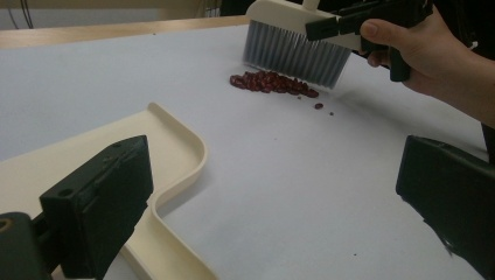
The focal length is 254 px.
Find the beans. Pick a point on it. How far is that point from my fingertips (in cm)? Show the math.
Where the fingertips would meet: pixel (270, 144), depth ≈ 11.2 cm
Beans: pixel (271, 83), depth ≈ 36.0 cm
Ahead = object depth - fingertip depth = 36.0 - 11.2 = 24.8 cm
Right of the fingertips ≈ 2.4 cm
Down from the fingertips ≈ -8.3 cm
Straight-line distance = √(ahead² + right² + down²) = √(24.8² + 2.4² + (-8.3)²) = 26.3 cm
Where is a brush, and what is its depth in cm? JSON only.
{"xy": [296, 49], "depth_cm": 36.7}
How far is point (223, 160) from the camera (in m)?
0.237
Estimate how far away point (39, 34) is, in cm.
36.5
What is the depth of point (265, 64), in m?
0.393
